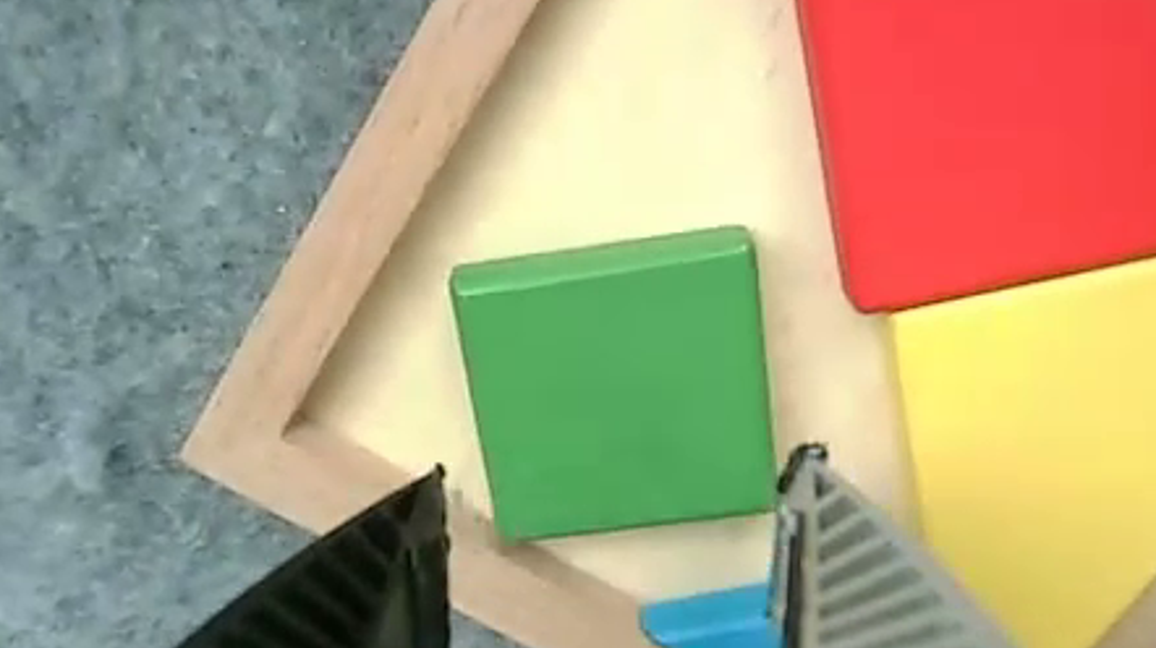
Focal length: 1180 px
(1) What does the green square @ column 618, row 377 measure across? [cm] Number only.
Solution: 3.5
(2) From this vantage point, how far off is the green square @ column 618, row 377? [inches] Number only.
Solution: 5.4
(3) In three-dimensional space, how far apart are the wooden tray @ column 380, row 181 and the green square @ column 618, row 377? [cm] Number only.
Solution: 3.6
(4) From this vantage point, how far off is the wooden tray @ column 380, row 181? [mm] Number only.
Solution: 135
